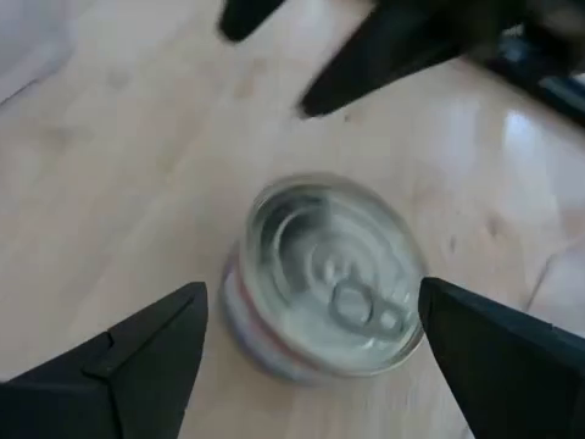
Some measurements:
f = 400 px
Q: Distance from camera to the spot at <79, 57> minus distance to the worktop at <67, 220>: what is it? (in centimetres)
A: 4.7 cm
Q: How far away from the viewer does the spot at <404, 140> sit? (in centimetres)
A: 29.5 cm
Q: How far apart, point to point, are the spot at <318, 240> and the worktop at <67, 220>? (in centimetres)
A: 10.9 cm
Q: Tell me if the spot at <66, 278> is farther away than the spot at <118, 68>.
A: Nope
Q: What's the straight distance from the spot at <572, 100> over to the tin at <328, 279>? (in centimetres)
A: 41.8 cm
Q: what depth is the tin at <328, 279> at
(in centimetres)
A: 16.8 cm
